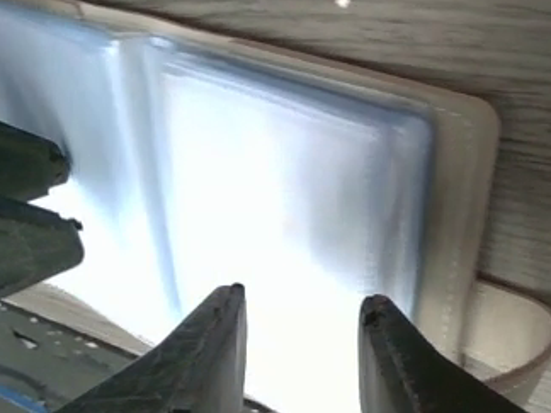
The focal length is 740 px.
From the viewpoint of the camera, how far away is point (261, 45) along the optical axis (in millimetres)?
154

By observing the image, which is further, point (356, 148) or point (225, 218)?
point (225, 218)

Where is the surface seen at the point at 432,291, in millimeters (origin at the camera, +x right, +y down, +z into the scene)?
(35, 19, 160)

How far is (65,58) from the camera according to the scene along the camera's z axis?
0.602 ft

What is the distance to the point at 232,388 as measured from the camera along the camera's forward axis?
0.132 m

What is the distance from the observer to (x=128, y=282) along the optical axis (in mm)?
220

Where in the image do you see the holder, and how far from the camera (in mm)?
[96,94], 183 mm

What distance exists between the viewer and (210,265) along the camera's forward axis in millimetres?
189

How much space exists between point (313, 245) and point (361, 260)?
0.012 metres

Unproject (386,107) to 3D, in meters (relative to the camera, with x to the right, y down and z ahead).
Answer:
(0.022, -0.019, 0.143)

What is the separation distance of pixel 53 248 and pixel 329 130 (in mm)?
76

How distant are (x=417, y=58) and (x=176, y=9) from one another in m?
0.058

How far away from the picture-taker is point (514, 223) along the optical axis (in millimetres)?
139

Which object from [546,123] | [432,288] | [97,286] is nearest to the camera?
[546,123]

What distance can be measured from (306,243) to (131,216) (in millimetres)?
58

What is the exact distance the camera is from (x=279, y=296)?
18.1 centimetres

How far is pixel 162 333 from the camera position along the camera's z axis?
224 mm

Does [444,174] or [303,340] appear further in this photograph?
[303,340]
